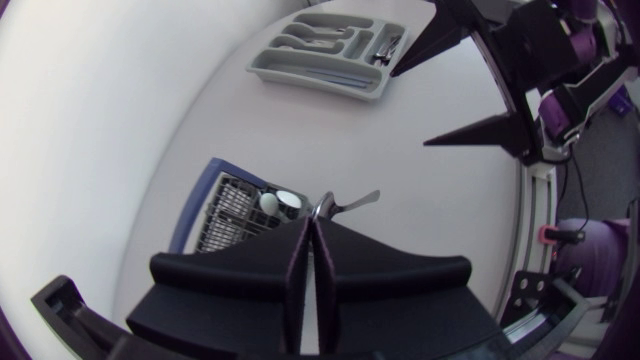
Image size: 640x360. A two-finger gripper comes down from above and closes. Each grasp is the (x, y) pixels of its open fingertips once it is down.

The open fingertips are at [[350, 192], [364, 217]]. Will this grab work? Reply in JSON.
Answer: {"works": true}

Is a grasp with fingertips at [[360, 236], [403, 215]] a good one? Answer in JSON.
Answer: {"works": false, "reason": "misses"}

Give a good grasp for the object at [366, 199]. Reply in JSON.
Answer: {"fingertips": [[342, 216], [383, 189]]}

